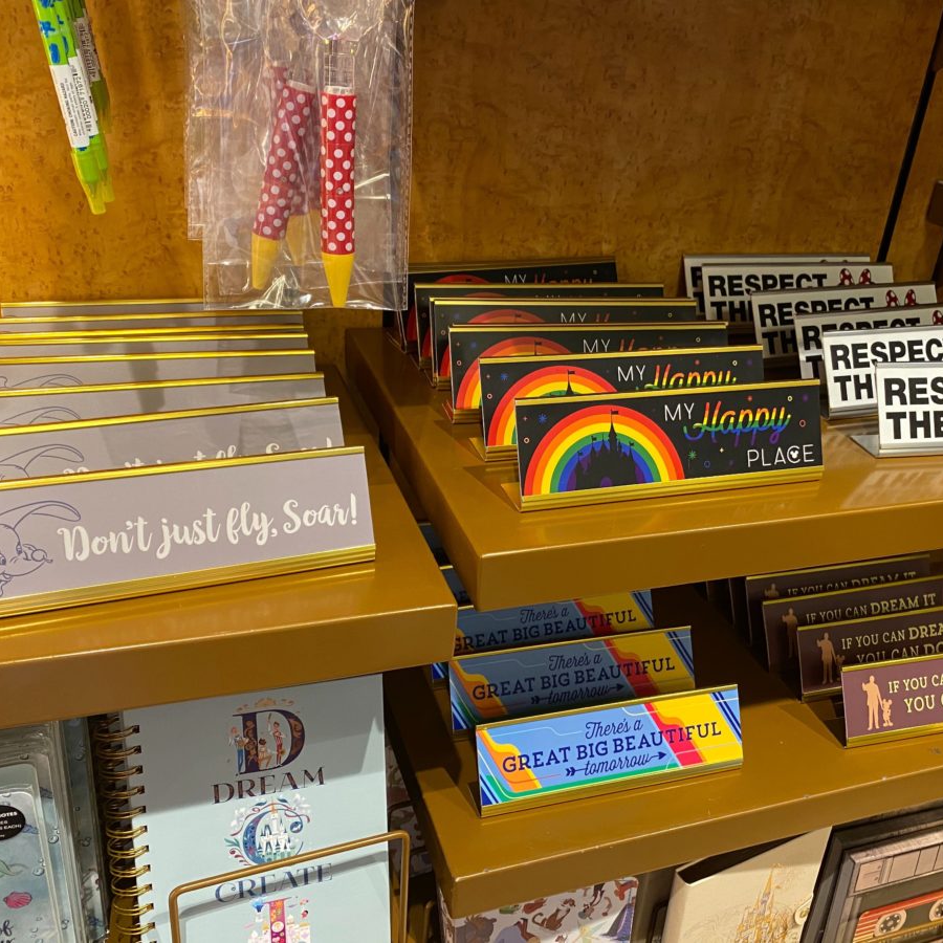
I need the length of the rainbow striped sign @ (665, 442). Answer in mm. No need to be exact.
=> About 197mm.
I need the length of the red and white polka dot pen @ (337, 169). Answer in mm. No need to be exact.
=> About 157mm.
Ignore everything else; how wide is the red and white polka dot pen @ (337, 169)? Answer in mm. No need to be exact.
=> About 19mm.
From this vantage point, how far off is the red and white polka dot pen @ (337, 169)? Answer in mm. No need to be exact.
=> About 755mm.
